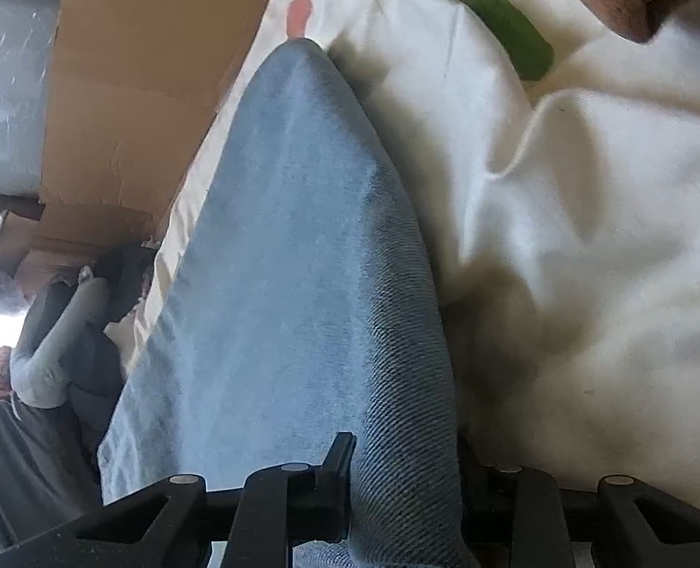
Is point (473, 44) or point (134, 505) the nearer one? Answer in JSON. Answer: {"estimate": "point (134, 505)"}
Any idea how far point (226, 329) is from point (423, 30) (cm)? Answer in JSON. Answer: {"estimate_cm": 18.3}
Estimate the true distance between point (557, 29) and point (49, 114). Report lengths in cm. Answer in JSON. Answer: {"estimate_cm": 65.4}
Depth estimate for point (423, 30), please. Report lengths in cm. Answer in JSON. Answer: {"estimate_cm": 17.7}
